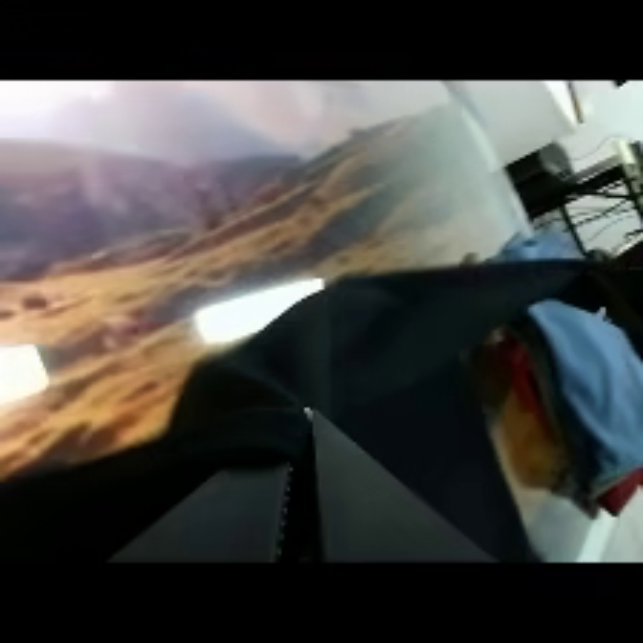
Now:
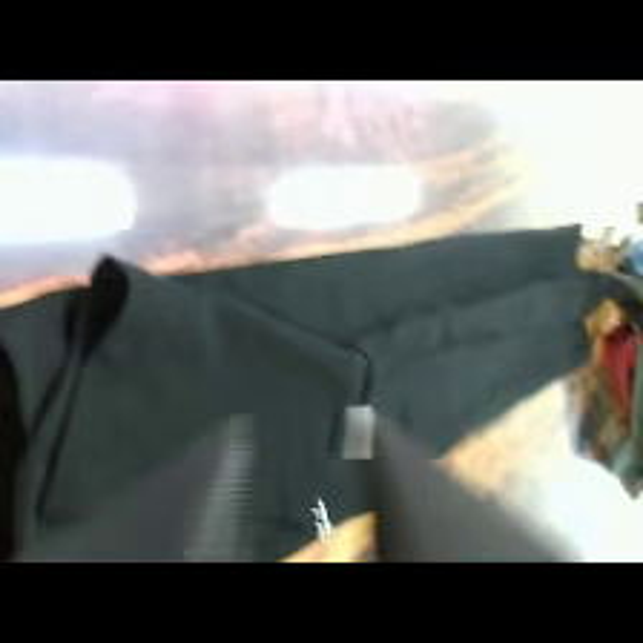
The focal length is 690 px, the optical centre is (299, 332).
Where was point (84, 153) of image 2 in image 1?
out of view
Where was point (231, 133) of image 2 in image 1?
out of view
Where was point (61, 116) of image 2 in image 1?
out of view
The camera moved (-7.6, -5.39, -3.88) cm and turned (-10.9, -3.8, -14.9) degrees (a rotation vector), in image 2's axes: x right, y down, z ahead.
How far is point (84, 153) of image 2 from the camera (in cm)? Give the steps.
In image 1: out of view, so can't triangulate
Depth by eye ≈ 31.8 cm
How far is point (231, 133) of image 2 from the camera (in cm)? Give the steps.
In image 1: out of view, so can't triangulate
Depth by eye ≈ 38.7 cm
